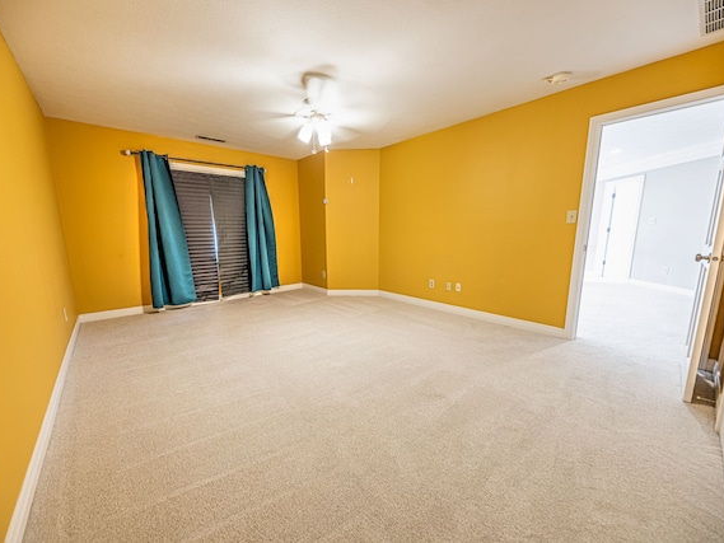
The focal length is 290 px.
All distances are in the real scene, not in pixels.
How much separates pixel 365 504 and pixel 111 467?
127cm

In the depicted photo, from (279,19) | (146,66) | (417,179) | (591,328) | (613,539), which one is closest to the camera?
(613,539)

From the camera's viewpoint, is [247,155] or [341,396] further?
[247,155]

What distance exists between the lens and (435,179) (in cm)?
395

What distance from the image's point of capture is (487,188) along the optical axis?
3.47m

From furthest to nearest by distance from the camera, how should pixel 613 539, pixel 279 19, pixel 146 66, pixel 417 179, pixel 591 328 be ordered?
pixel 417 179 > pixel 591 328 > pixel 146 66 > pixel 279 19 > pixel 613 539

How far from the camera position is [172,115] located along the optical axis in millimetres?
3094

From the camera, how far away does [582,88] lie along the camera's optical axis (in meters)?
2.74

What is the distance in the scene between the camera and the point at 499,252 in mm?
3458

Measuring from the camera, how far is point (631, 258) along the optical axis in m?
6.03

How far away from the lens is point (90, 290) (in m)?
3.48

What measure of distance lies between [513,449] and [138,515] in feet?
5.78

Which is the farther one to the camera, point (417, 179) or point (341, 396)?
point (417, 179)

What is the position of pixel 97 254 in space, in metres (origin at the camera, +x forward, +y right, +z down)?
(3.49, -3.32, -0.20)

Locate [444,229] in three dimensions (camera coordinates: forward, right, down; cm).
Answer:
(395, 110, -56)

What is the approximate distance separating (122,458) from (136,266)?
3.14m

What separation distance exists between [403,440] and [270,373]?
4.03 feet

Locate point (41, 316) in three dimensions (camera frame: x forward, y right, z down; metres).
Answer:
(1.89, -2.20, 0.31)

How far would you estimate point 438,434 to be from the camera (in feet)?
5.44

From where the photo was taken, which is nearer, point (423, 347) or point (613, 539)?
point (613, 539)

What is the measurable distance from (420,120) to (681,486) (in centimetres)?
354

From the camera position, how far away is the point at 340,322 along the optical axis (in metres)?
3.59

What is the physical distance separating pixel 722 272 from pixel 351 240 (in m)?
3.88
